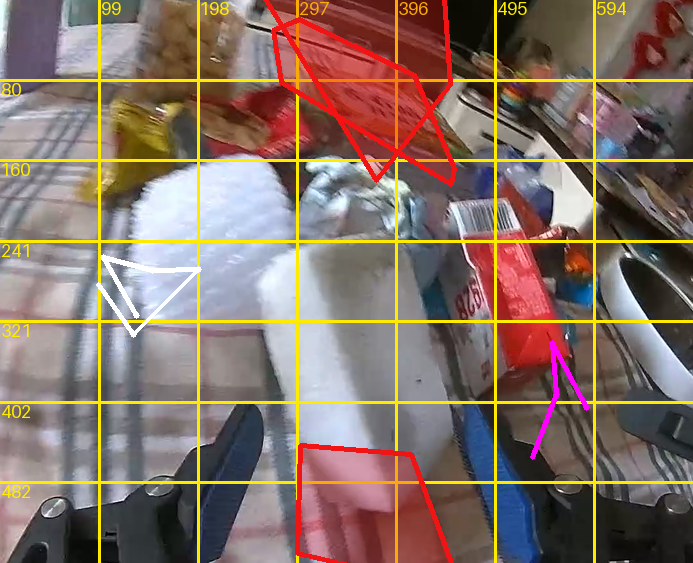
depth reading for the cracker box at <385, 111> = 34.2 centimeters
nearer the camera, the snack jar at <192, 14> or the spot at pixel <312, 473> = the spot at pixel <312, 473>
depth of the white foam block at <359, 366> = 10.8 centimeters
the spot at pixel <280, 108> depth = 21.8 centimeters
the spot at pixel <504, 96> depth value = 153.0 centimeters
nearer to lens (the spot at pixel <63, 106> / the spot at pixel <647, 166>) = the spot at pixel <63, 106>
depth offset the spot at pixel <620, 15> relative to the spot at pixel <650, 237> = 36.8 centimeters
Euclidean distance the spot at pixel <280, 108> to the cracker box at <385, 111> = 15.5 centimeters
